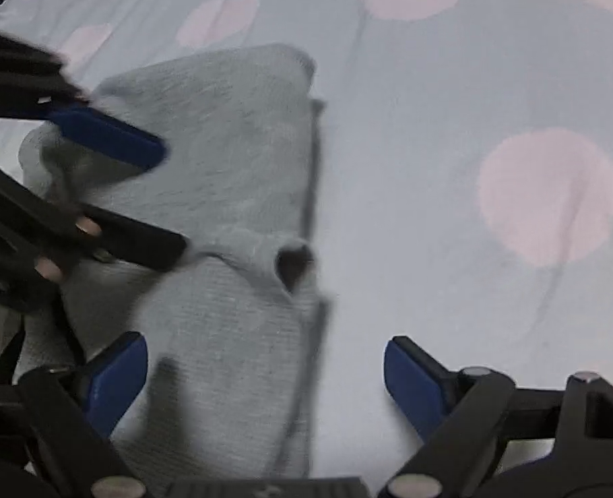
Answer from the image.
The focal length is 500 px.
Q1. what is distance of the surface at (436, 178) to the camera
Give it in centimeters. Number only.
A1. 22.2

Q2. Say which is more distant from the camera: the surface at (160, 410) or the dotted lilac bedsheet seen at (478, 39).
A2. dotted lilac bedsheet seen at (478, 39)

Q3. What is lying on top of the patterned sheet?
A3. A folded grey garment

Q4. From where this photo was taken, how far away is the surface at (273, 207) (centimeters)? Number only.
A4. 19.9

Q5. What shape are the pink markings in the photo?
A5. The pink markings are round.

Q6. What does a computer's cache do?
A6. A cache keeps recently or often used data close at hand so it can be reached faster.

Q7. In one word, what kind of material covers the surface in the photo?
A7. Fabric

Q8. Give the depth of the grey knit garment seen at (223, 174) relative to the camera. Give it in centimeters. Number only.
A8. 21.3

